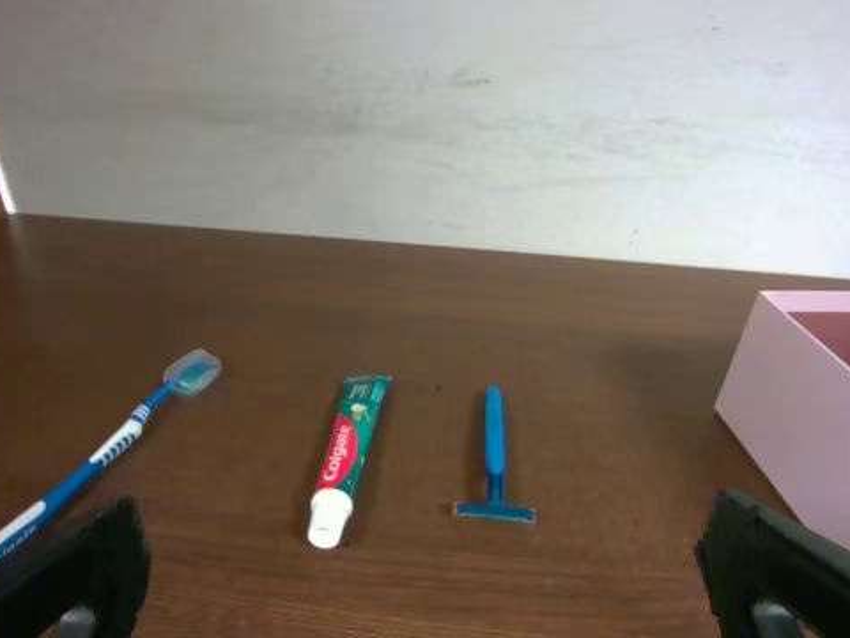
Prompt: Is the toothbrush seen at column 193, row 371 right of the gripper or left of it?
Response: left

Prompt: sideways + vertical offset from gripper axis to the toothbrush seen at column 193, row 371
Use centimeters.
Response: left by 16.1, down by 13.1

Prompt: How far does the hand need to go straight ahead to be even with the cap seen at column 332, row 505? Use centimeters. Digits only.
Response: 14.5

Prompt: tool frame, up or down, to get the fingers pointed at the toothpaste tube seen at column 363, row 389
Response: down

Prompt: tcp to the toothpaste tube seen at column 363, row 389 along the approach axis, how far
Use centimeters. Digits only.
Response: 25.0

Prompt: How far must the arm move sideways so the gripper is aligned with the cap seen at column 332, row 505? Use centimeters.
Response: left by 4.9

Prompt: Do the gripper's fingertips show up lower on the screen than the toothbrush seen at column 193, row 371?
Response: yes

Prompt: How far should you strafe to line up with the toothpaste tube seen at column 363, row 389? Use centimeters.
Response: left by 4.4

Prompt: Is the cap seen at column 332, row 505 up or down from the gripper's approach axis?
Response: down

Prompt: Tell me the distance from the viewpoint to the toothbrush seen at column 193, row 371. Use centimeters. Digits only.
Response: 39.1

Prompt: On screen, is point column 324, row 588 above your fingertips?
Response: no

